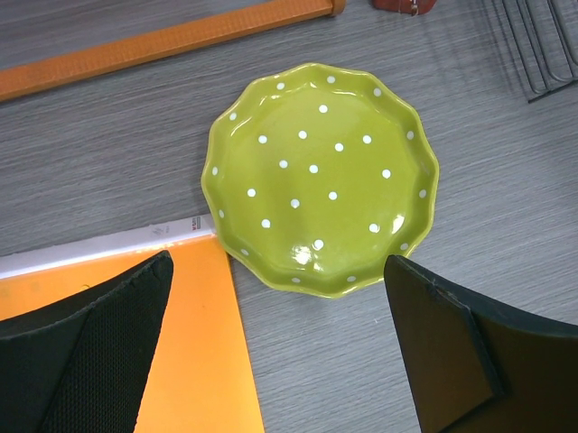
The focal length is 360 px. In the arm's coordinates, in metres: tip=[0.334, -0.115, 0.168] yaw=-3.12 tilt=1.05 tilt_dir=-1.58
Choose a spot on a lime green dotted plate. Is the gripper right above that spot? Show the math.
Lime green dotted plate: at (321, 180)
Where the gripper would land: (275, 271)
Offset right in the image ~ 0.040 m
Offset up in the image ~ 0.076 m
Image right, in the arm's axes = (cos(yaw), sin(yaw)) = (cos(-3.12), sin(-3.12)) = (-1.000, -0.022)
Image up, in the arm's axes = (-sin(yaw), cos(yaw)) = (0.022, -1.000)
Move = offset right * image right + offset up * image up = 0.040 * (-1.000, -0.022) + 0.076 * (0.022, -1.000) = (-0.038, -0.077) m
Target = tip + move = (0.334, -0.115) + (-0.038, -0.077) = (0.296, -0.192) m
Length of the move = sqrt((-0.038)**2 + (-0.077)**2) = 0.086 m
Lined up (within 0.02 m)? 0.086 >= 0.02, so no
